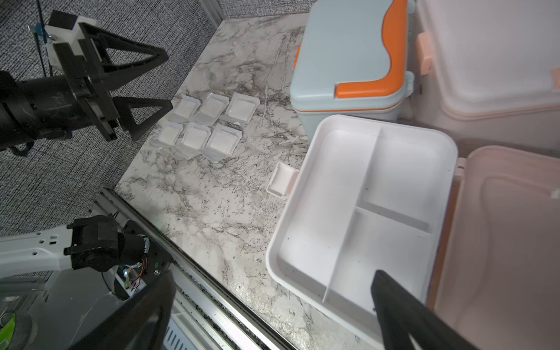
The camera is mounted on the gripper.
Query: From the white tray @ 361,197, how far is pixel 350,72?
Result: roughly 16.3 cm
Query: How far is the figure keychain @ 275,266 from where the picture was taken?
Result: I don't see the figure keychain anywhere in the frame.
Query: So how far away from us is pixel 126,242 in this picture?
Result: Around 44.9 cm.
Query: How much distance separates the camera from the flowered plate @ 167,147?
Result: No flowered plate in view, so I can't say.
